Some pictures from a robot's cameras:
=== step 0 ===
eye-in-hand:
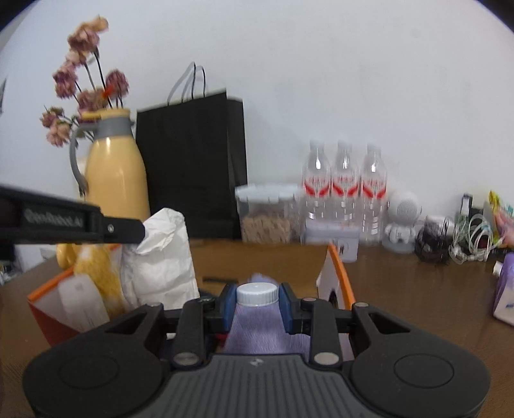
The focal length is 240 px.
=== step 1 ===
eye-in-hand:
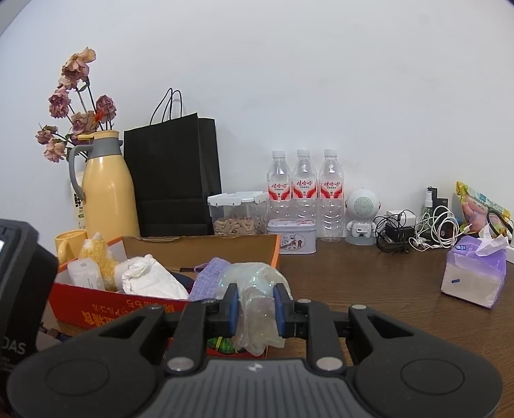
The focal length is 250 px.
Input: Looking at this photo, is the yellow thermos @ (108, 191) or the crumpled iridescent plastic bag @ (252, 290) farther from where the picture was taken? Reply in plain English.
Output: The yellow thermos lies farther out.
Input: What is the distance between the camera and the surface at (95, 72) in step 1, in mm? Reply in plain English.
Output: Somewhere near 727mm.
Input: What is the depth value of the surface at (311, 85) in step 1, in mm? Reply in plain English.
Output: Somewhere near 600mm.
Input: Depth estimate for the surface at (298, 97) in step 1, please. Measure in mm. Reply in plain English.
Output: Roughly 613mm.
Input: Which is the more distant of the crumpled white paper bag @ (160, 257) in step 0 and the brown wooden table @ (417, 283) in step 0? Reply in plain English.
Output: The brown wooden table, I'd say.
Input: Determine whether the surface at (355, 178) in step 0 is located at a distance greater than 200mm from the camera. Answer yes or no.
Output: yes
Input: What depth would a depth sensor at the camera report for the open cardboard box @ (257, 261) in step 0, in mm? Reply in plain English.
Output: Its depth is about 345mm.
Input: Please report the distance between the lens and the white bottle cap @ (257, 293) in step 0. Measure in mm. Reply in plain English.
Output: Its depth is about 126mm.
